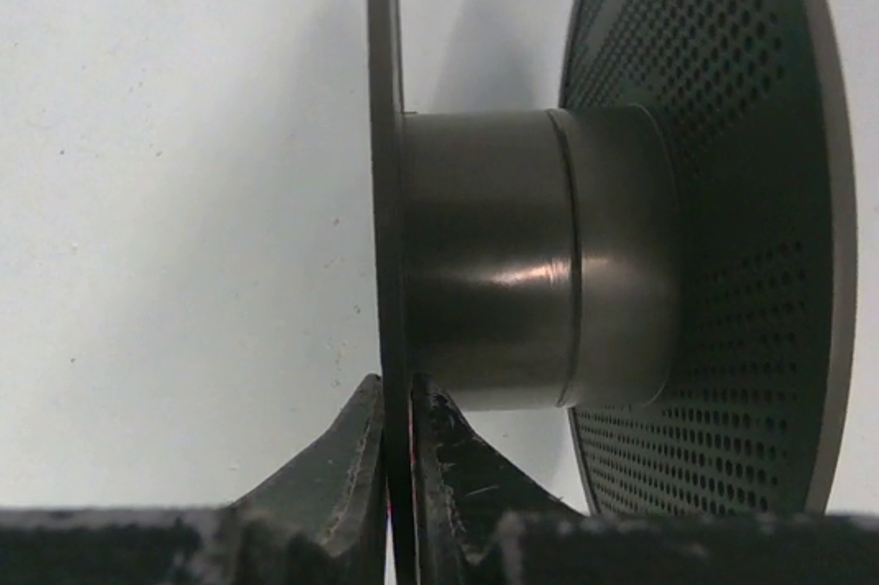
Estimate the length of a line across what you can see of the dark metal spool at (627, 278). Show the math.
True span: about 7.7 cm
Endpoints: (379, 288), (855, 269)
Span in the image = sqrt((855 - 379)^2 + (288 - 269)^2) = 476 px
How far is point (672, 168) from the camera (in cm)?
16.8
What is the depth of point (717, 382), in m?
0.148
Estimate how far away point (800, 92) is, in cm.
11.9
